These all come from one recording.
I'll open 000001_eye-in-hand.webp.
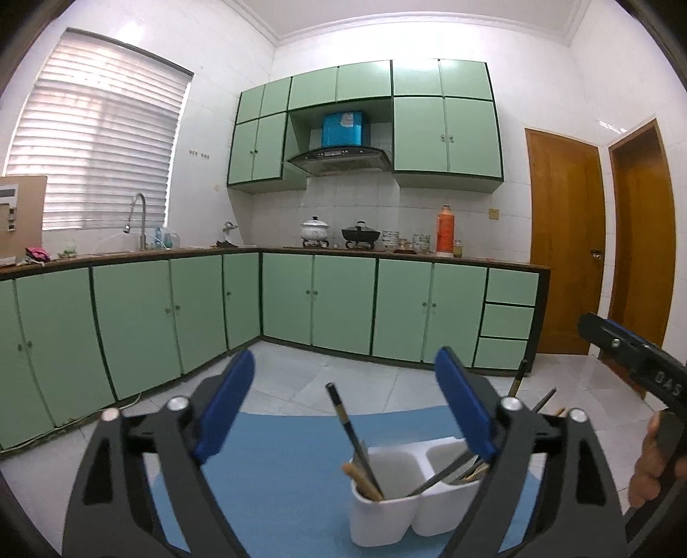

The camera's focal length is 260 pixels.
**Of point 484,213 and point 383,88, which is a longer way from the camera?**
Farther: point 484,213

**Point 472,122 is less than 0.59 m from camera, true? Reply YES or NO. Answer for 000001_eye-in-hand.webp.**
NO

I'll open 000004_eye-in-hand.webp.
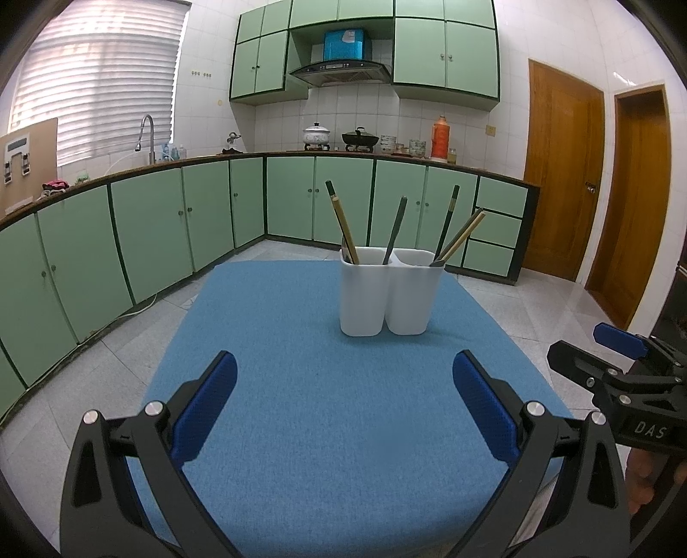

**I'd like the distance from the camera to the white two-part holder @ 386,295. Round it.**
Looks like 0.4 m.

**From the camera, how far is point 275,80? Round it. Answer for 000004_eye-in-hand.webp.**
Point 275,80 sits about 1.7 m away.

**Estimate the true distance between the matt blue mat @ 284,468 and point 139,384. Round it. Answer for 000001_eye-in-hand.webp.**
Straight line: 1.2 m.

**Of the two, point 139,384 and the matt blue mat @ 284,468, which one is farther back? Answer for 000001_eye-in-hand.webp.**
I'd go with point 139,384.

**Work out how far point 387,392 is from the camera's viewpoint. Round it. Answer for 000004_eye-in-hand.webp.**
Its depth is about 0.3 m.

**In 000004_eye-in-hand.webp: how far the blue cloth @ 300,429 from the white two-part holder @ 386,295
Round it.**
I get 0.2 m.

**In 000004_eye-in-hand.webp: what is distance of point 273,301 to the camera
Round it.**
0.5 m or so.

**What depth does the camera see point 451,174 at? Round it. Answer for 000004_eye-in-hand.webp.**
Roughly 1.6 m from the viewpoint.

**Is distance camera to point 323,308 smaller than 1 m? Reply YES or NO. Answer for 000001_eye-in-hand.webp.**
NO

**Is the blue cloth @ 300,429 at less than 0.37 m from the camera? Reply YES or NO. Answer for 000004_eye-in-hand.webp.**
YES

